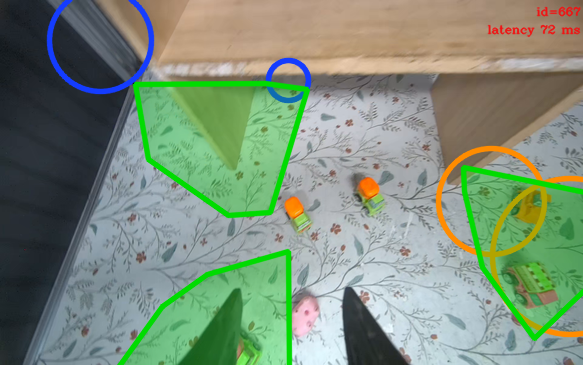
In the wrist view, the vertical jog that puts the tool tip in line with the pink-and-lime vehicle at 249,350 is 8.3 inches down.
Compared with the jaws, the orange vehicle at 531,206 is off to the right.
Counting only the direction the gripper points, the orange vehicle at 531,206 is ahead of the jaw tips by 7.1 inches.
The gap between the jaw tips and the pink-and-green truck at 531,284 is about 13.3 inches.
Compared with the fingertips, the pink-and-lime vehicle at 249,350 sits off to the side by 2.1 inches left.
